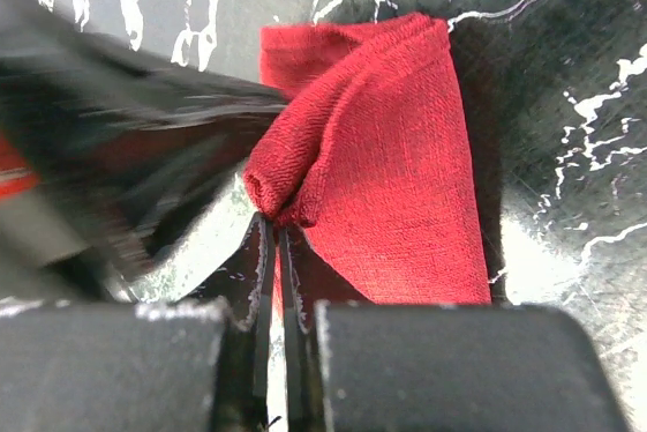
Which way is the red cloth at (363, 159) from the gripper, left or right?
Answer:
right
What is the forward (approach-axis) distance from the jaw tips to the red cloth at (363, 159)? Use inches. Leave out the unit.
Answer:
0.7
